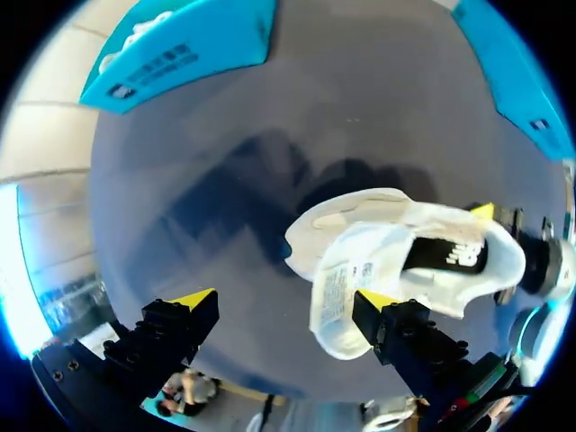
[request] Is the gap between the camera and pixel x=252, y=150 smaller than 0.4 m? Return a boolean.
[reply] true
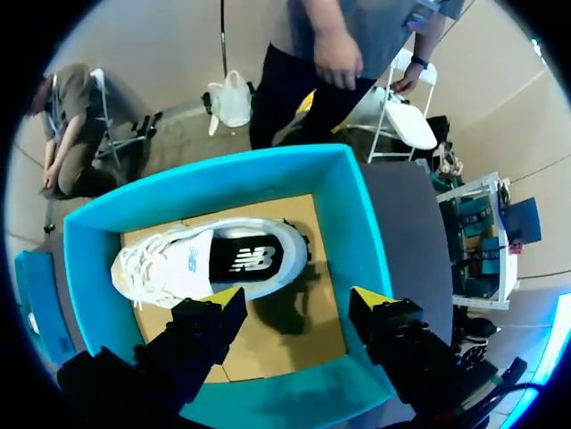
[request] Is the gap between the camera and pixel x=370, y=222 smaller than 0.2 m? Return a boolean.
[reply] true
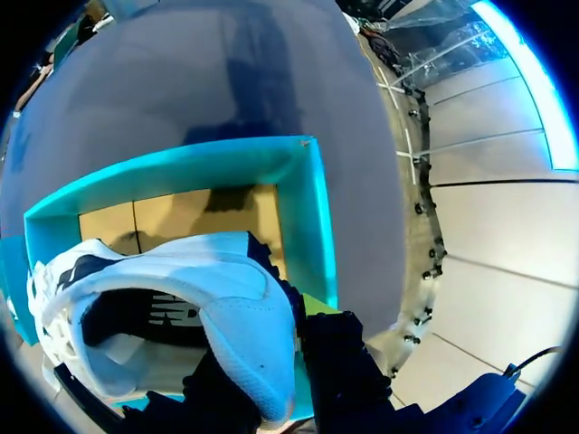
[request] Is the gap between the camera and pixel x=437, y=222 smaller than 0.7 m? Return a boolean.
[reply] false
